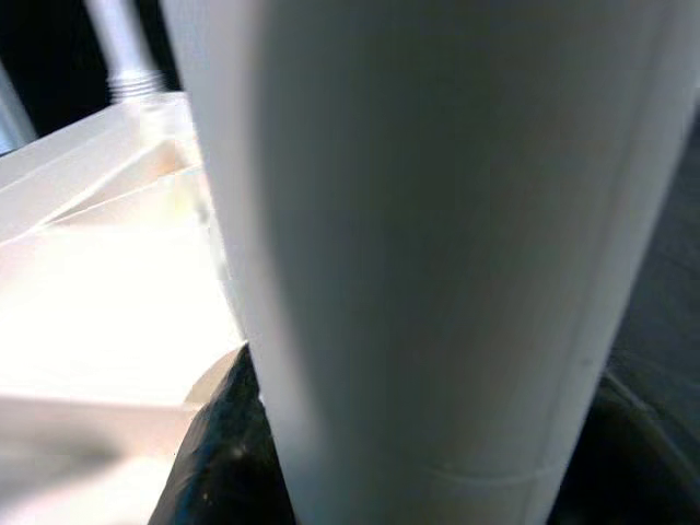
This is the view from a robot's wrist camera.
Q: Could you estimate how far pixel (x=450, y=86) is from the camera? Measure in millimeters.
A: It's 40 millimeters away.
Q: What's the distance from my viewpoint to pixel (x=510, y=131)? Measure in millimeters.
A: It's about 41 millimeters away.
Q: Say the depth of pixel (x=493, y=49). Measure in millimeters.
A: Depth: 38 millimeters.
Q: What's the distance from my viewpoint to pixel (x=488, y=111)? Measure in millimeters.
A: Roughly 40 millimeters.
Q: From the camera, how far is pixel (x=582, y=174)? Measure in millimeters.
A: The depth is 44 millimeters.
Q: Range to pixel (x=422, y=138)? Measure in millimeters.
A: Maybe 42 millimeters.
Q: What is the depth value of pixel (x=571, y=296)? Measure in millimeters.
A: Close to 51 millimeters.
